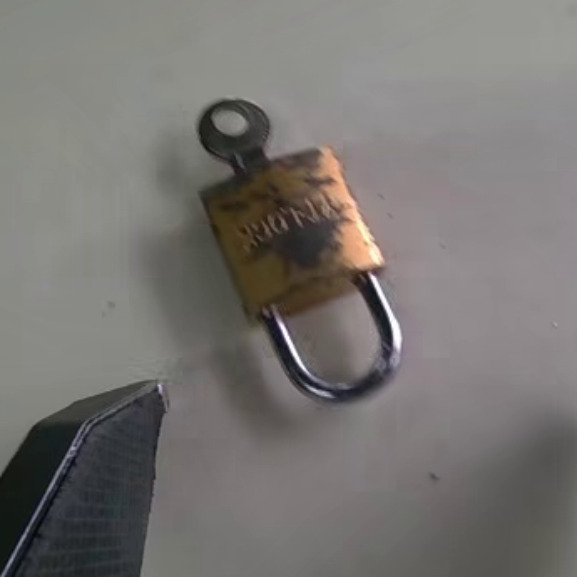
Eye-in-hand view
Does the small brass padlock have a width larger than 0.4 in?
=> Yep
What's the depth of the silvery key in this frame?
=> ~4.6 in
